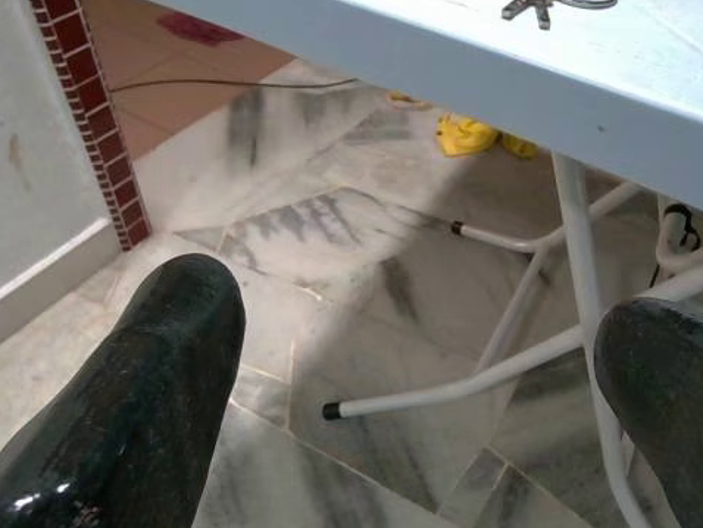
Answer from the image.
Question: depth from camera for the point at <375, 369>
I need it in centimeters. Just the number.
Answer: 99.6

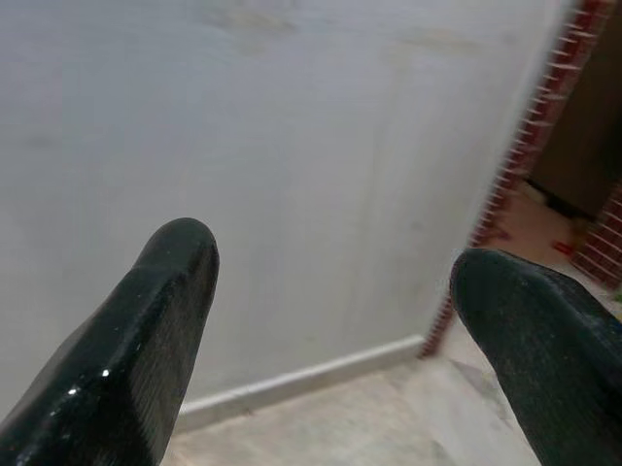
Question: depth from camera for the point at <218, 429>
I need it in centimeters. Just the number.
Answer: 89.5

